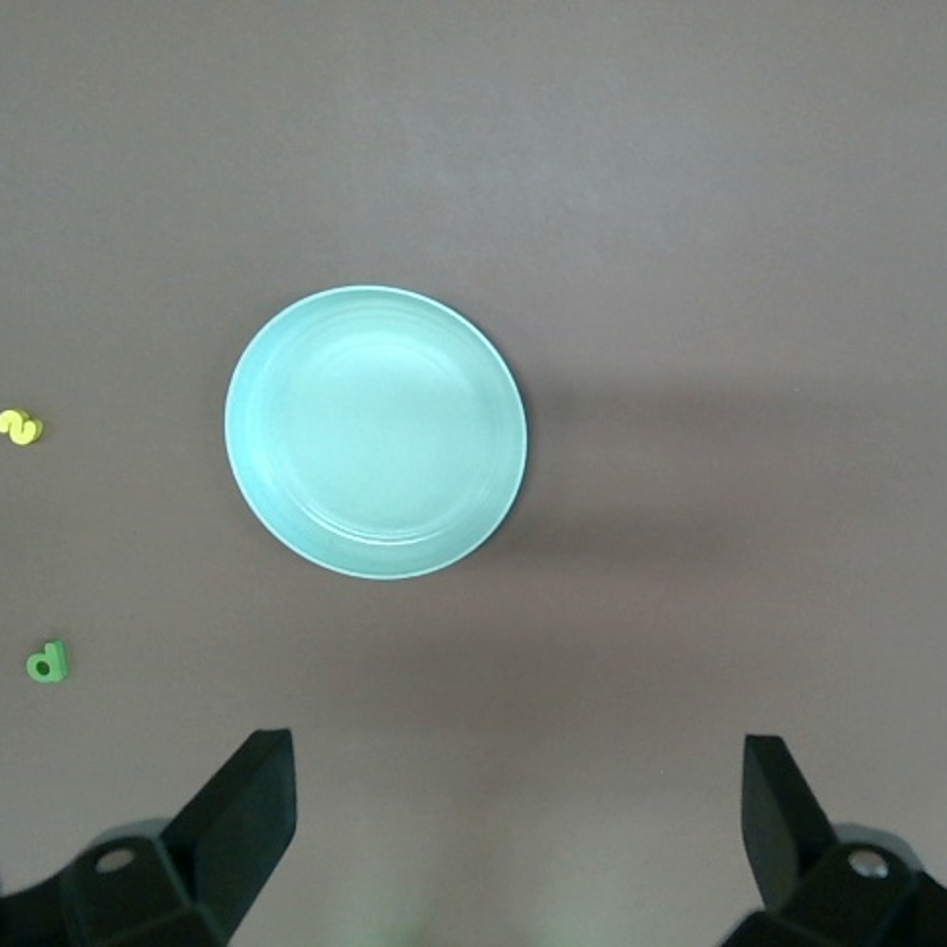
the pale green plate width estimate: 20.0cm
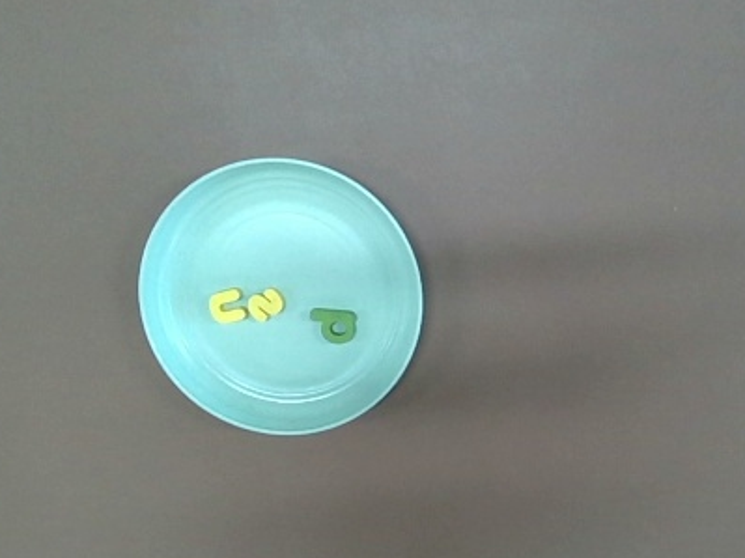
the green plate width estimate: 20.0cm
